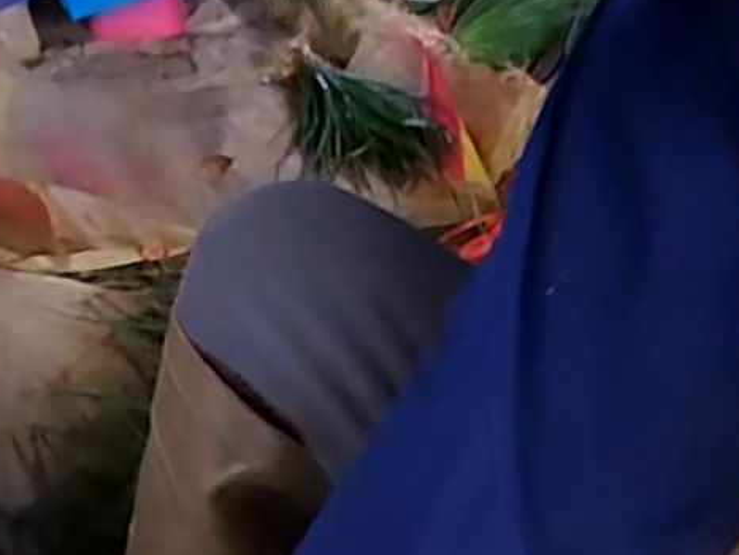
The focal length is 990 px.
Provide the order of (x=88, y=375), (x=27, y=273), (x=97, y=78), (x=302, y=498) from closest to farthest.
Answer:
(x=302, y=498)
(x=88, y=375)
(x=27, y=273)
(x=97, y=78)

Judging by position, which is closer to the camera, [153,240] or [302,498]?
[302,498]

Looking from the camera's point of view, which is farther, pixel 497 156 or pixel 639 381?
pixel 497 156

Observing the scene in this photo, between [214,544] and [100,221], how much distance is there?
864 millimetres

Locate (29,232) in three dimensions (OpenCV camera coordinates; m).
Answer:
(-0.416, -0.055, 1.208)

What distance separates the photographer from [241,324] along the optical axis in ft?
1.457

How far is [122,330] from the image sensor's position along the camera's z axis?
1092 mm

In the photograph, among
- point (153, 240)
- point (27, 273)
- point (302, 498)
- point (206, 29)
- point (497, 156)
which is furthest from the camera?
point (206, 29)

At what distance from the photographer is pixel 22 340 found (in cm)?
101.5

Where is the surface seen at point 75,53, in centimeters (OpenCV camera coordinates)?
(-62.2, -47.4, 208.0)

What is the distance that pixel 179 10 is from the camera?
2.319 meters

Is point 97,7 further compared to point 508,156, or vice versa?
point 97,7

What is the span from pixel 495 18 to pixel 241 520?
6.198ft

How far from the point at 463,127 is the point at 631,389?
4.883ft

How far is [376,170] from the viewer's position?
1655mm

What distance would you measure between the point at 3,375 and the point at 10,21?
1205 millimetres

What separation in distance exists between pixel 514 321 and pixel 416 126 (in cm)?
149.4

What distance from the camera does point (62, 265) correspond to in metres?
1.236

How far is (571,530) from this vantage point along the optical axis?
271 mm

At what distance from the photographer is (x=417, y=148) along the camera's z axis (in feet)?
5.535

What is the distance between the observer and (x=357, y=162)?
166.6 cm

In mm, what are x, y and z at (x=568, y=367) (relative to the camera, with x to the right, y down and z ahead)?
(54, 24, 266)

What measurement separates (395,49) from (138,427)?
127.9 cm
